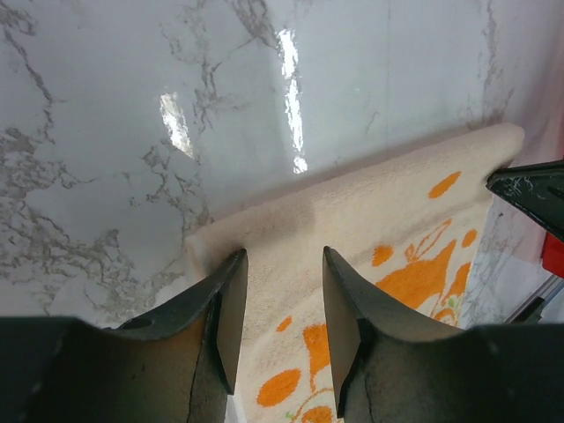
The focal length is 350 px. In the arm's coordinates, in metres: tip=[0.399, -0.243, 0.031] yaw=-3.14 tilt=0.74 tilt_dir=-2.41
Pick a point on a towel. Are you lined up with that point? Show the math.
Towel: pixel (404, 218)
Spot straight below the gripper: (267, 244)
Gap right in the image ≈ 0.099 m
Gap up in the image ≈ -0.012 m, ignoring height (the point only appears above the landing spot because of the viewpoint)
Image right, in the arm's axes = (cos(yaw), sin(yaw)) = (cos(-3.14), sin(-3.14)) = (-1.000, -0.002)
Image up, in the arm's axes = (-sin(yaw), cos(yaw)) = (0.002, -1.000)
Move = gap right * image right + gap up * image up = 0.099 * (-1.000, -0.002) + (-0.012) * (0.002, -1.000) = (-0.099, 0.012) m
Target = tip + move = (0.399, -0.243) + (-0.099, 0.012) = (0.300, -0.231) m
Distance to move = sqrt((-0.099)^2 + 0.012^2) = 0.100 m
Lined up (within 0.02 m)? 0.100 >= 0.02, so no
